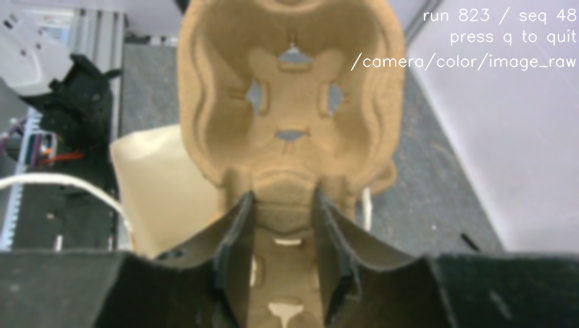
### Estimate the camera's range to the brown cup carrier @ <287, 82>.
The camera depth at the brown cup carrier @ <287, 82> is 17.2 cm.

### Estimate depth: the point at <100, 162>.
Looking through the camera, the point at <100, 162> is about 45.7 cm away.

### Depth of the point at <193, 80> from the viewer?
The distance between the lens and the point at <193, 80> is 13.6 cm.

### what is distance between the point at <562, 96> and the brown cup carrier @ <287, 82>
As the crow flies, the point at <562, 96> to the brown cup carrier @ <287, 82> is 60.3 cm.

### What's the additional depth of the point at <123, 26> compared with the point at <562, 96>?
Compared with the point at <562, 96>, the point at <123, 26> is farther from the lens by 8.8 cm.

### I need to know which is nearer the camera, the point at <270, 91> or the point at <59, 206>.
Of the point at <270, 91> and the point at <59, 206>, the lower depth value goes to the point at <270, 91>.

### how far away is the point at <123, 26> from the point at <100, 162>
The Euclidean distance from the point at <100, 162> to the point at <123, 26> measures 32.5 cm.

